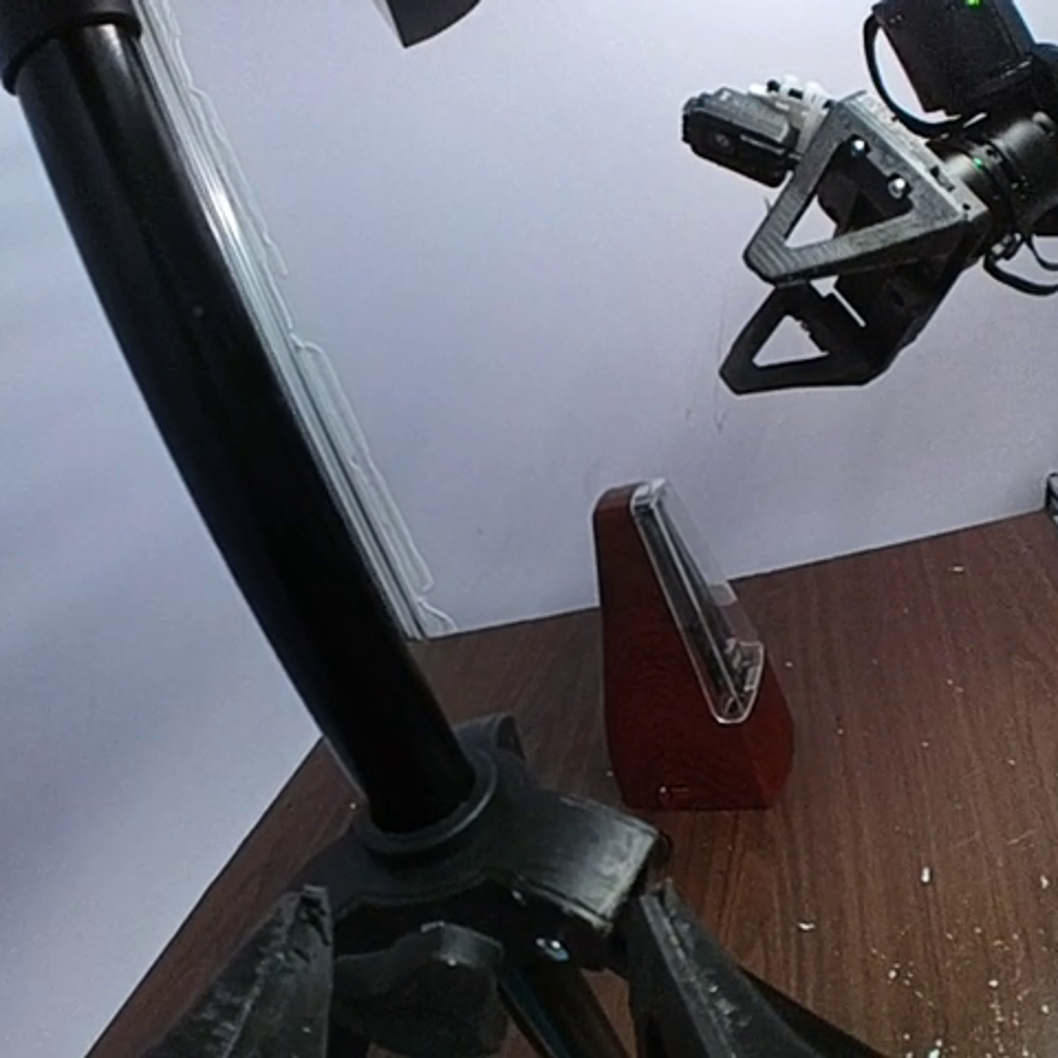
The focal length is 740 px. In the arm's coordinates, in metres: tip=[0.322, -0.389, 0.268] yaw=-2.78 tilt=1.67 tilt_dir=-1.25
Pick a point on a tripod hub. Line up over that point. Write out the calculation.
Tripod hub: pixel (497, 847)
Spot straight below the gripper: (480, 929)
Error right in the picture ≈ 0.004 m
Error up in the picture ≈ 0.016 m
Picture right, in the arm's axes = (cos(yaw), sin(yaw)) = (cos(-2.78), sin(-2.78)) = (-0.935, -0.354)
Picture up, in the arm's axes = (-sin(yaw), cos(yaw)) = (0.354, -0.935)
Move = error right · picture right + error up · picture up = 0.004 · (-0.935, -0.354) + 0.016 · (0.354, -0.935) = (0.002, -0.016) m
Target = tip + move = (0.322, -0.389) + (0.002, -0.016) = (0.324, -0.405) m
Length of the move = √(0.002² + (-0.016)²) = 0.016 m
Lined up to begin with (within 0.02 m)? 0.016 < 0.02, so yes
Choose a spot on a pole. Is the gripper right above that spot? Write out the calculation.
Pole: pixel (221, 422)
Spot straight below the gripper: (480, 929)
Error right in the picture ≈ -0.005 m
Error up in the picture ≈ 0.020 m
Picture right, in the arm's axes = (cos(yaw), sin(yaw)) = (cos(-2.78), sin(-2.78)) = (-0.935, -0.354)
Picture up, in the arm's axes = (-sin(yaw), cos(yaw)) = (0.354, -0.935)
Move = error right · picture right + error up · picture up = -0.005 · (-0.935, -0.354) + 0.020 · (0.354, -0.935) = (0.012, -0.017) m
Target = tip + move = (0.322, -0.389) + (0.012, -0.017) = (0.334, -0.406) m
Length of the move = √(0.012² + (-0.017)²) = 0.021 m
Lined up (within 0.02 m)? 0.021 ≥ 0.02, so no
